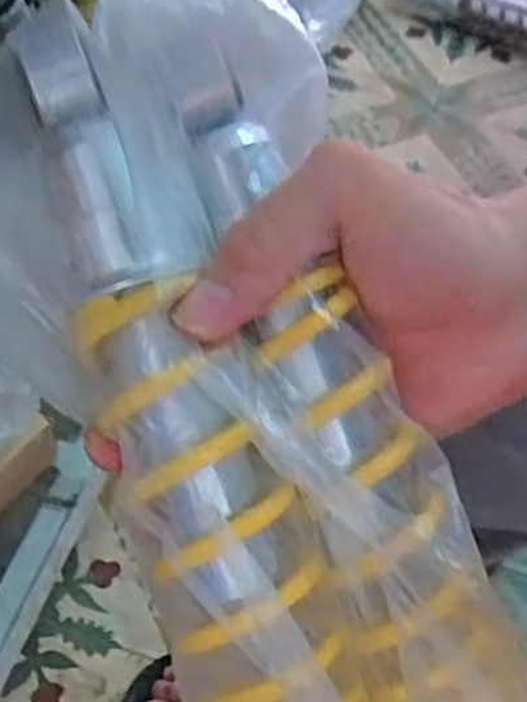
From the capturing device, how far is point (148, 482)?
10.81 inches

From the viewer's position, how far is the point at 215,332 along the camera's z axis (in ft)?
0.896

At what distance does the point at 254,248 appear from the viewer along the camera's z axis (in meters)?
0.273

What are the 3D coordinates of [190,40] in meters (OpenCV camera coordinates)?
(-0.021, -0.085, 0.279)

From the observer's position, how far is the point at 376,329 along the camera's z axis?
0.307 m

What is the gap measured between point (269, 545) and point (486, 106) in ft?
3.455

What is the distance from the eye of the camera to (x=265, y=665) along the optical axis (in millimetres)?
269

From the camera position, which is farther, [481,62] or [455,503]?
[481,62]

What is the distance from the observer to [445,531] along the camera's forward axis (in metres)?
0.297

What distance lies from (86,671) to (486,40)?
3.011 ft

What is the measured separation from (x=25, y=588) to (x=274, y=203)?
0.529 m

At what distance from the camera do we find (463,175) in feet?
3.830

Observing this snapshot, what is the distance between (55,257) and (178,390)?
0.058 m

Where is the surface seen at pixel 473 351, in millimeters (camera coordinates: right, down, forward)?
(66, 1, 311)

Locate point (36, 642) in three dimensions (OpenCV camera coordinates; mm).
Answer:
(-192, 246, 787)

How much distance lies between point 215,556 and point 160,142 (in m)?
0.118

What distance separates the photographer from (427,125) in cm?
119.7

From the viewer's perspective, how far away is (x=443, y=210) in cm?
29.7

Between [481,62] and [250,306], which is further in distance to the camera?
[481,62]

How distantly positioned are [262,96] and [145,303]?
0.244ft
